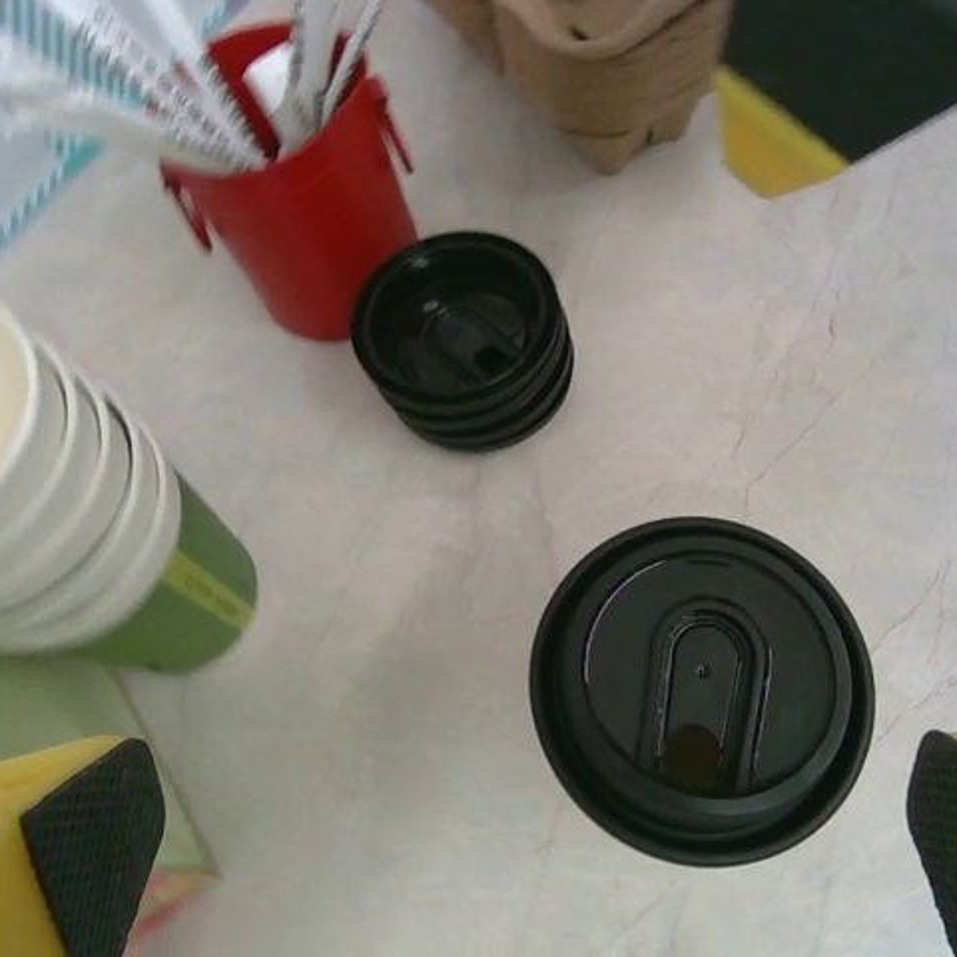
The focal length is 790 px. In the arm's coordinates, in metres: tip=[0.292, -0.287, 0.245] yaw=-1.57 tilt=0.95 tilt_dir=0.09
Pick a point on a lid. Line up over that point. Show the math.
Lid: at (702, 688)
Where the gripper would land: (606, 855)
Error right in the image ≈ 0.031 m
Error up in the image ≈ 0.034 m
Image right, in the arm's axes = (cos(yaw), sin(yaw)) = (cos(-1.57), sin(-1.57)) = (0.001, -1.000)
Image up, in the arm's axes = (-sin(yaw), cos(yaw)) = (1.000, 0.001)
Move = error right * image right + error up * image up = 0.031 * (0.001, -1.000) + 0.034 * (1.000, 0.001) = (0.034, -0.031) m
Target = tip + move = (0.292, -0.287) + (0.034, -0.031) = (0.326, -0.318) m
Length of the move = sqrt(0.034^2 + (-0.031)^2) = 0.046 m
Already lined up (within 0.02 m)? 0.046 >= 0.02, so no
